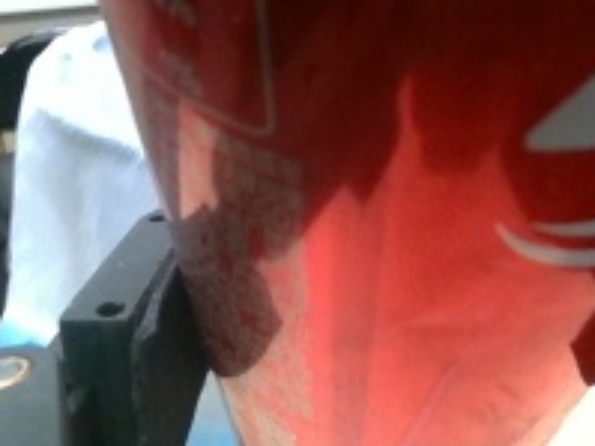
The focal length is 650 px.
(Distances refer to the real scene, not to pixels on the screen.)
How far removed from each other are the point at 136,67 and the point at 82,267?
0.670 ft

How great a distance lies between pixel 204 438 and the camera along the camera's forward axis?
9.49 inches

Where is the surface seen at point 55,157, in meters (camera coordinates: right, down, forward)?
(-0.083, -0.023, 0.227)

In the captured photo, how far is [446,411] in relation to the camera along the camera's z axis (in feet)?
0.215

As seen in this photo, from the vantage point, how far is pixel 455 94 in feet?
0.128

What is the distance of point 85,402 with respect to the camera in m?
0.069

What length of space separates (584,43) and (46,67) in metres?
0.270

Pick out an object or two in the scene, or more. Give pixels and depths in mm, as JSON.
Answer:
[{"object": "can", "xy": [446, 172], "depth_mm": 43}]

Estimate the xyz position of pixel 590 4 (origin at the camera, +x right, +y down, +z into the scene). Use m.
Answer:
(0.016, -0.012, 0.034)

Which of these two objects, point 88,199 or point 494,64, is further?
point 88,199

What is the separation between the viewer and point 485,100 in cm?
3.9

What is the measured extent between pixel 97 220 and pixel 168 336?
0.495ft

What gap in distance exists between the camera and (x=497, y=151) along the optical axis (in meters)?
0.042

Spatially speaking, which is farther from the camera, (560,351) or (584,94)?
(560,351)

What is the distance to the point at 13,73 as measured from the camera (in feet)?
3.120

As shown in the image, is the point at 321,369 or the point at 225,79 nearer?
the point at 225,79

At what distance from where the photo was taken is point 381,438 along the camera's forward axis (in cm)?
7.1
